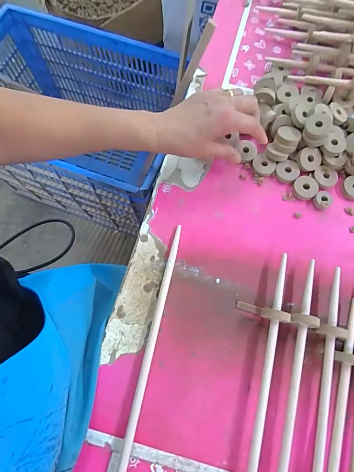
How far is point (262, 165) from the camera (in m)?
0.422
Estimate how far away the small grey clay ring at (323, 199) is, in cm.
41.3
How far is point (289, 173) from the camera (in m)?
0.422
